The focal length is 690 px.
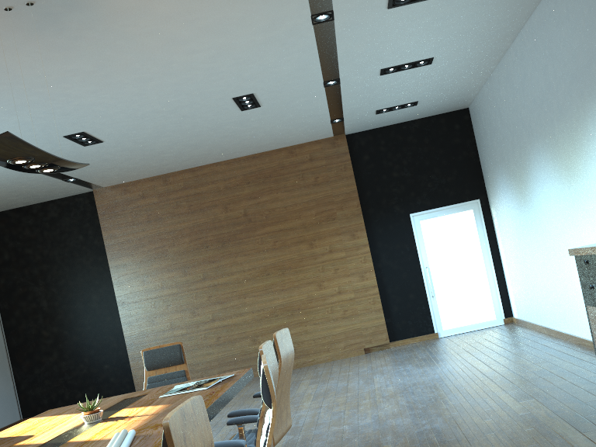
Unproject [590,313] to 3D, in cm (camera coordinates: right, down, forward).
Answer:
(222, 68, 509)

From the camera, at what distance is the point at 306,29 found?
259 inches

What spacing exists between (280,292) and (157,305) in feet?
6.95

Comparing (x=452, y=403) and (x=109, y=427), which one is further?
(x=452, y=403)

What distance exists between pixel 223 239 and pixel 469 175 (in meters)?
4.31

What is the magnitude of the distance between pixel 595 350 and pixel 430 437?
145 cm

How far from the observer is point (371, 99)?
976 cm

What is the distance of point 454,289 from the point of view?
11.5 meters

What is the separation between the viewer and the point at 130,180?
11.9m

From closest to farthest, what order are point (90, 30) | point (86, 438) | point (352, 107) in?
1. point (86, 438)
2. point (90, 30)
3. point (352, 107)

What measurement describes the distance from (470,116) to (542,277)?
366cm

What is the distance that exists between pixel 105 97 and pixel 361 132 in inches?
213

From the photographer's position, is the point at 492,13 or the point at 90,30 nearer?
the point at 90,30

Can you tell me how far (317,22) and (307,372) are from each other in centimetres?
595

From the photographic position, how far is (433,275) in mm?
11561

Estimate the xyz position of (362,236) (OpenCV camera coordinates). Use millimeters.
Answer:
(1095, 218, 11587)

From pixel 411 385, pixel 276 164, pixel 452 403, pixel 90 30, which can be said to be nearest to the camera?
pixel 90 30

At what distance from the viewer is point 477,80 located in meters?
9.91

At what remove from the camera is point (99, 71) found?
659 cm

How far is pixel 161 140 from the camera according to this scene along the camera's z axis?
9649 millimetres

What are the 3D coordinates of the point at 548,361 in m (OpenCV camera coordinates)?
(2.75, 1.51, 7.34)

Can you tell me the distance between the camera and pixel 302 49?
7.10 meters
